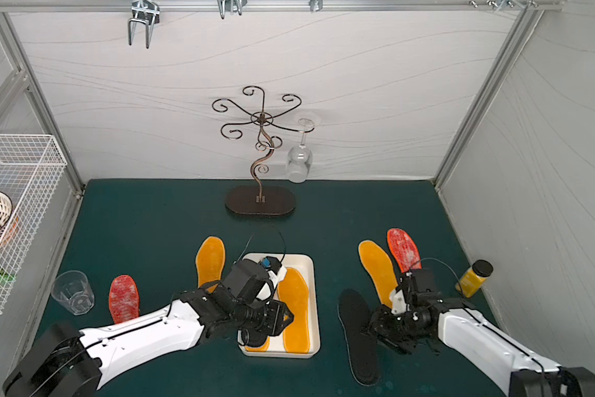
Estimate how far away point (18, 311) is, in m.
0.951
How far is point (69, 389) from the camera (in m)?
0.425
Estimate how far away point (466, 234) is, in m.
1.161
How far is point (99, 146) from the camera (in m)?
1.164
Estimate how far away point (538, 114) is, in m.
0.871
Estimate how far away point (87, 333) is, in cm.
47.6
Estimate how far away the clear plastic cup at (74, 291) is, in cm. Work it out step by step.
Endpoints: (56, 275), (93, 307)
Actual size ≈ 12.2 cm
Apparent size = √((93 − 56)² + (307 − 275)²) = 49 px
Focal length ≈ 380 px
Depth = focal length × actual size ÷ apparent size = 380 × 12.2 ÷ 49 = 94.6 cm
